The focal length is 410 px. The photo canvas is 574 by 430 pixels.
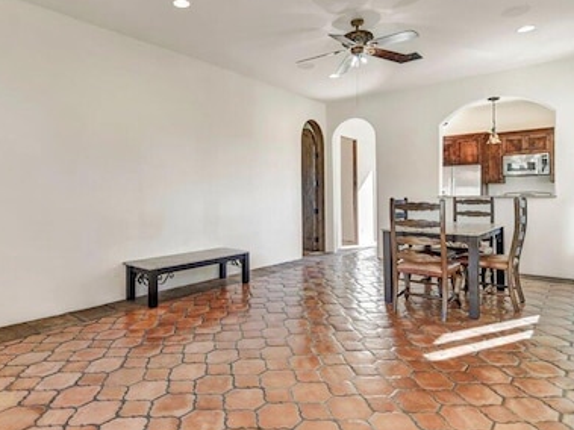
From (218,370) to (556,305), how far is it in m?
3.70

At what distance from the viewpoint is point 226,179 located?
5.72 m

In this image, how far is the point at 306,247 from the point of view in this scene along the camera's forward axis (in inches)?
322

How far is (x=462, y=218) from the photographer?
6624 millimetres

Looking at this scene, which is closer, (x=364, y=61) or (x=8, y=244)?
(x=8, y=244)

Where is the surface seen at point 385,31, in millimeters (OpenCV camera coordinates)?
(1014, -1965, 4376)

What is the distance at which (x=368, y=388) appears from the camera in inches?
104

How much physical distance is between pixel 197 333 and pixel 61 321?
1336mm

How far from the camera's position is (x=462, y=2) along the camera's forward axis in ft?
12.5

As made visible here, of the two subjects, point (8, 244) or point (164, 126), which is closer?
point (8, 244)

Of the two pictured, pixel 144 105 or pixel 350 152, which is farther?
pixel 350 152

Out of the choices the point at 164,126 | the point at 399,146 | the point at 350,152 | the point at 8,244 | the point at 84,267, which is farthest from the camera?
the point at 350,152

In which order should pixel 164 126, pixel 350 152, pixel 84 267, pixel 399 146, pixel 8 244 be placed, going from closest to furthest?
pixel 8 244
pixel 84 267
pixel 164 126
pixel 399 146
pixel 350 152

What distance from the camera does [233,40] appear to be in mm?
4449

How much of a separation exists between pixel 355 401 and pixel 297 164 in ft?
16.7

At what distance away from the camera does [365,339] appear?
3449mm

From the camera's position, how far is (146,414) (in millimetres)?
2203

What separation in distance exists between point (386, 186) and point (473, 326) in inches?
147

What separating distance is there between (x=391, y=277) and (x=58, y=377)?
3.18 m

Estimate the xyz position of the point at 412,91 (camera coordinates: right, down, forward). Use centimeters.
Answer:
(203, -207, 696)

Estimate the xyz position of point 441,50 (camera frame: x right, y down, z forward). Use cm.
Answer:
(184, -202, 512)

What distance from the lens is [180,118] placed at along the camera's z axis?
497 cm

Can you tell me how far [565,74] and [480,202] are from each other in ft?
7.06
